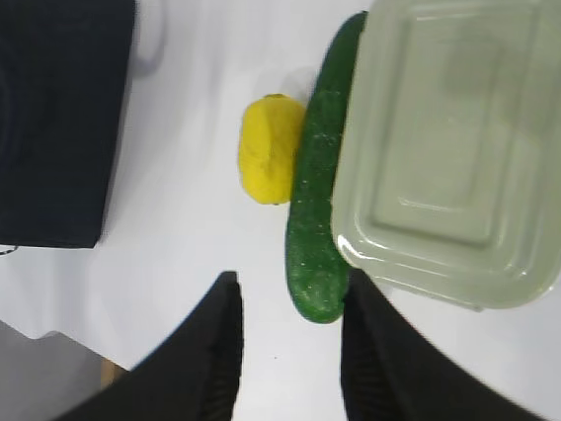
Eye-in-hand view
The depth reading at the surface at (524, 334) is 236 mm.
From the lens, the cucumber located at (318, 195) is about 270 mm away.
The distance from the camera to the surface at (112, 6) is 426 mm.
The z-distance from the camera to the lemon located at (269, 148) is 285 mm.
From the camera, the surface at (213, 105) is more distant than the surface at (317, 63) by 62 mm.
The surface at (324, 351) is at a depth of 310 mm.
